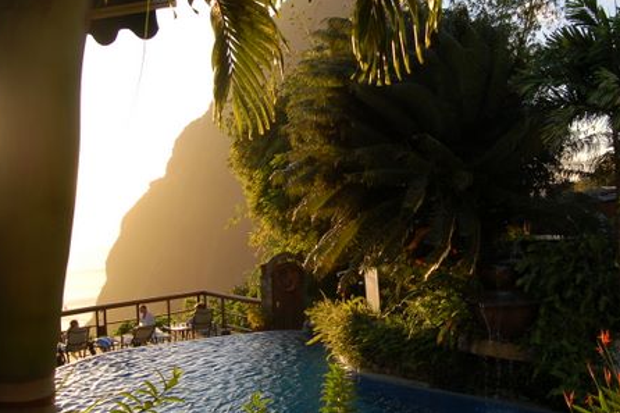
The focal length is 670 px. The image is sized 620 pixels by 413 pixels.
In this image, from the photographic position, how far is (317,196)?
463 inches

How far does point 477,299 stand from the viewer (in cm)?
969

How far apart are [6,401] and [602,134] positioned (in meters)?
10.2

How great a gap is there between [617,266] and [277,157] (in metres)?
7.32

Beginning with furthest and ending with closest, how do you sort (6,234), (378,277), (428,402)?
(378,277) > (428,402) > (6,234)

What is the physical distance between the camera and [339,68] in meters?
11.7

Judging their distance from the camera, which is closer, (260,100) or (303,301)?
(260,100)

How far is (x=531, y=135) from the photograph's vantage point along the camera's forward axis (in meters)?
10.4

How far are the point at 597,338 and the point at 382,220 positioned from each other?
3943 mm

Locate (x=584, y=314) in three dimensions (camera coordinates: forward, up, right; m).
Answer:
(8.72, -1.46, 3.69)

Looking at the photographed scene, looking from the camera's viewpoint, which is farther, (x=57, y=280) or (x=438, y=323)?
(x=438, y=323)

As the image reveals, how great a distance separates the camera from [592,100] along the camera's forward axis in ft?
29.7

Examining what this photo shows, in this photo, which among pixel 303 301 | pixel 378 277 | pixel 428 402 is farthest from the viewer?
pixel 303 301

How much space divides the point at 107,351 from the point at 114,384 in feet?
12.2

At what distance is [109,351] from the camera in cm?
1445

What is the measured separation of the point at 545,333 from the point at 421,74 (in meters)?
5.07

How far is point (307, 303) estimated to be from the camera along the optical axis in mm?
18404

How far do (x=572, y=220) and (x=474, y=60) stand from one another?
318 cm

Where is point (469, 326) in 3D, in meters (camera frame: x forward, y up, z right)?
(9.86, -1.80, 2.39)

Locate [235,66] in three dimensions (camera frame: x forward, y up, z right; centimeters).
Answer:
(397, 83, -43)

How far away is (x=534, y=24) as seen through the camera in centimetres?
1976

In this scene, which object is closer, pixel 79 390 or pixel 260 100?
pixel 260 100

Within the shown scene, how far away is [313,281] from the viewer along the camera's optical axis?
1903 cm
